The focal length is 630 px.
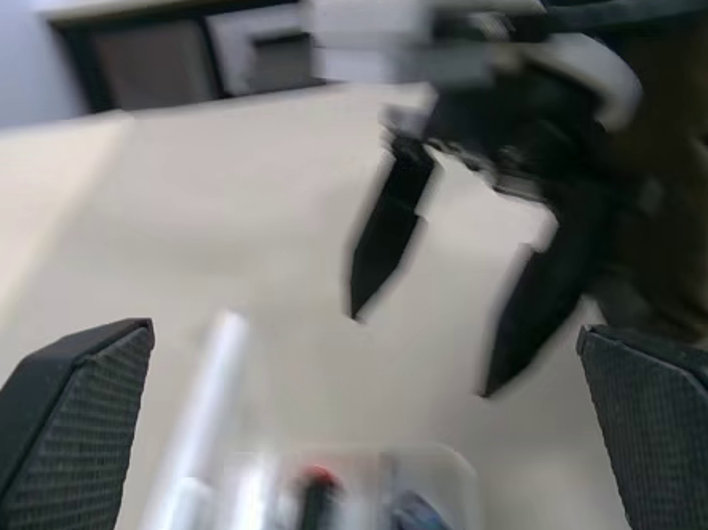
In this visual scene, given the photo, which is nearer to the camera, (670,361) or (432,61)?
(670,361)

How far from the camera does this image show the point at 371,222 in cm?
26.4

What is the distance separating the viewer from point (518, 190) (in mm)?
242

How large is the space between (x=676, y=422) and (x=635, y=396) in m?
0.010

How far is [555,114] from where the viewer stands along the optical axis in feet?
0.686

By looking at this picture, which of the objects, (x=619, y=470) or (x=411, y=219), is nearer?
(x=619, y=470)

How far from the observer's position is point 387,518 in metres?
0.271

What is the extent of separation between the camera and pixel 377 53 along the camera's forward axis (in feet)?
0.524

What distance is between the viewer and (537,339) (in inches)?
8.56

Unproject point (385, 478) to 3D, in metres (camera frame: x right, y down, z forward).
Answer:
(0.015, 0.100, 0.289)

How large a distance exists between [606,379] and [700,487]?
26 mm

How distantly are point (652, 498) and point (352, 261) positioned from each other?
0.196 m

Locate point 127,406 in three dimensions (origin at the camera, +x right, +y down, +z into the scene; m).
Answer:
(-0.033, 0.020, 0.088)

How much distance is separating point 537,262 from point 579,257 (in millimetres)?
14

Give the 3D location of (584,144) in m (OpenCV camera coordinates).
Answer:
(0.076, -0.040, 0.215)

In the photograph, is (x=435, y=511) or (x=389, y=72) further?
(x=435, y=511)

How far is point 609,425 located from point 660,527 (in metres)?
0.018

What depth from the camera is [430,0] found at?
15.4 centimetres

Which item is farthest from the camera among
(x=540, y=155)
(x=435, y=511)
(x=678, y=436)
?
(x=435, y=511)

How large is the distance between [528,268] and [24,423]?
186 millimetres

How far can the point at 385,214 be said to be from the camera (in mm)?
263

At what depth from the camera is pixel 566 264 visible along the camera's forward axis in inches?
8.41

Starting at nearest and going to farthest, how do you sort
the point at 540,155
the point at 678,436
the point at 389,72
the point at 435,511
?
the point at 678,436 → the point at 389,72 → the point at 540,155 → the point at 435,511
